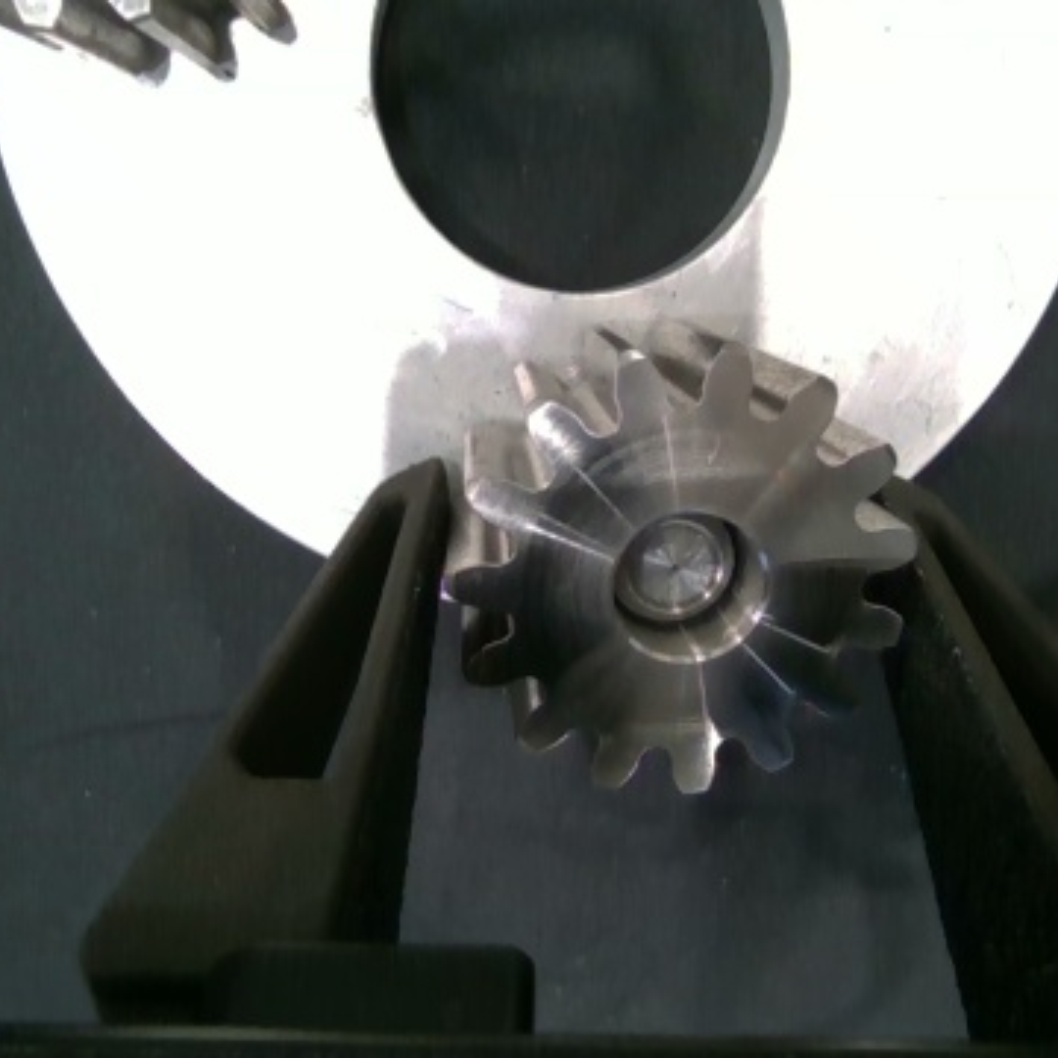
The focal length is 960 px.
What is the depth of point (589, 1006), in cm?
16.6
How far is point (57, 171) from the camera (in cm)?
11.1
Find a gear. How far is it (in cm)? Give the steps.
Location: (677, 545)
Opposite edges: (464, 538), (861, 587)
Apparent size = √((861 - 464)² + (587 - 538)²) = 400 px
True size ≈ 4.3 cm
Distance = focal length · true size / apparent size = 960 · 4.3 / 400 = 10.3 cm
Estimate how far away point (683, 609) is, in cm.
10.4
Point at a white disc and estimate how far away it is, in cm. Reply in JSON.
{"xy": [307, 336], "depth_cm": 11.9}
